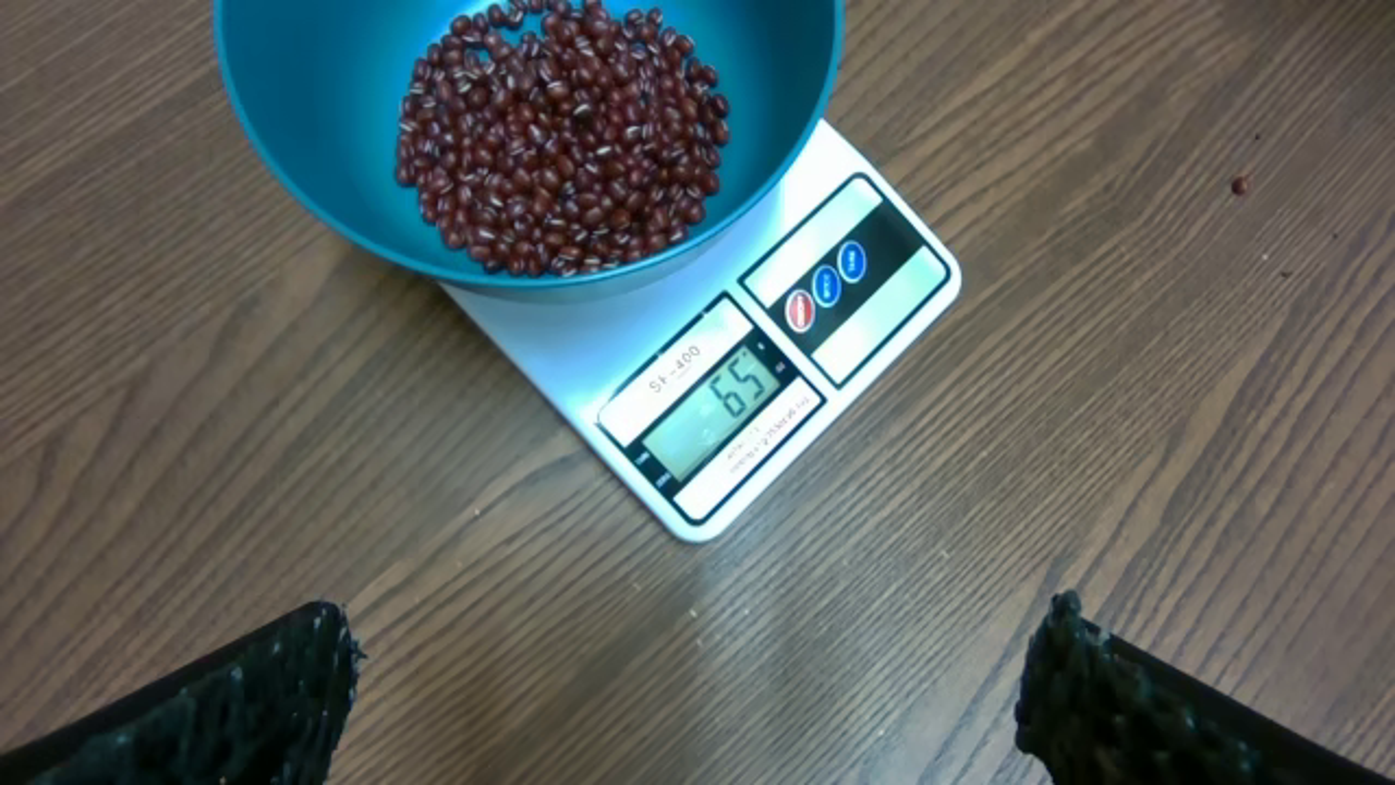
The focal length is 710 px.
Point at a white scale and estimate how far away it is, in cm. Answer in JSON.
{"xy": [700, 371], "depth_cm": 25.7}
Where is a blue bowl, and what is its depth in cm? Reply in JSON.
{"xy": [317, 55], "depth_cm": 21.4}
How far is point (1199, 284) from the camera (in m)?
0.30
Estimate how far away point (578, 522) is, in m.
0.26
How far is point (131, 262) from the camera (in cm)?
27.0
